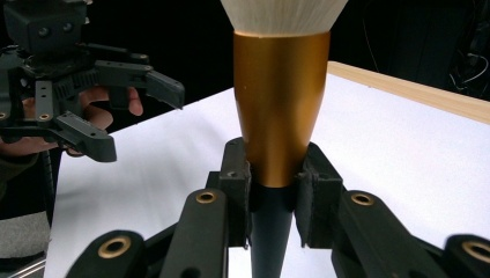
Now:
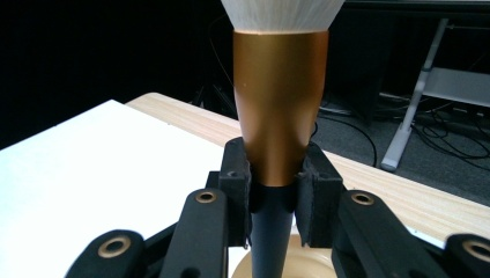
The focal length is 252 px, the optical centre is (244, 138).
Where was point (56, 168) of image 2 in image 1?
hidden
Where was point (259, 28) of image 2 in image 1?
moved
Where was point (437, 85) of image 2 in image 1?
out of view
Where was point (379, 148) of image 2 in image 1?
out of view
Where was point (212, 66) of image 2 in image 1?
[358, 50]
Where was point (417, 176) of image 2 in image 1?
out of view
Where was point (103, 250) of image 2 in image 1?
on the gripper
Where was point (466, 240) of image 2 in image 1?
on the gripper
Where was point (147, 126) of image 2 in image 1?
[346, 87]
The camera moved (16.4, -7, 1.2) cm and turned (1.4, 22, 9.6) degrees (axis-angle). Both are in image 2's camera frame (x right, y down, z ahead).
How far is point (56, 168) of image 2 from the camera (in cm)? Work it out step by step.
In image 1: hidden, so can't triangulate
Estimated depth ≈ 38.5 cm
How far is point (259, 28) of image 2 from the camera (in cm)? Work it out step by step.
In image 1: it moved, so can't triangulate
Estimated depth ≈ 6.1 cm
